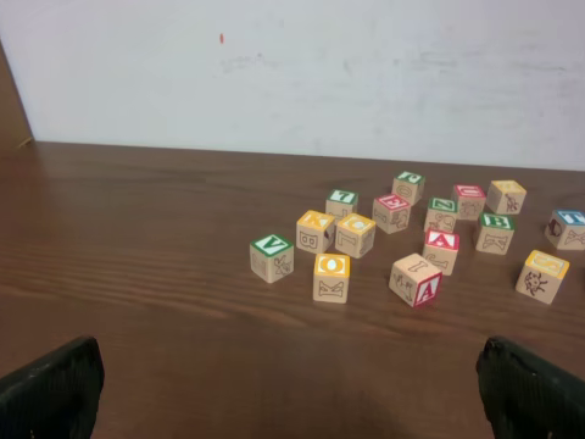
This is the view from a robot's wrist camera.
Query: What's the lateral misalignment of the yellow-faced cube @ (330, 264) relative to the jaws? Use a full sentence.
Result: The side offset from the fingertips to the yellow-faced cube @ (330, 264) works out to 3.8 cm right.
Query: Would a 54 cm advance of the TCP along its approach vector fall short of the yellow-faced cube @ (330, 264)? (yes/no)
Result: no
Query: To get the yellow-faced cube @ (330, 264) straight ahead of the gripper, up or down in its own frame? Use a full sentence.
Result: In the gripper's own frame, pointing straight at the yellow-faced cube @ (330, 264) requires the gripper to move down.
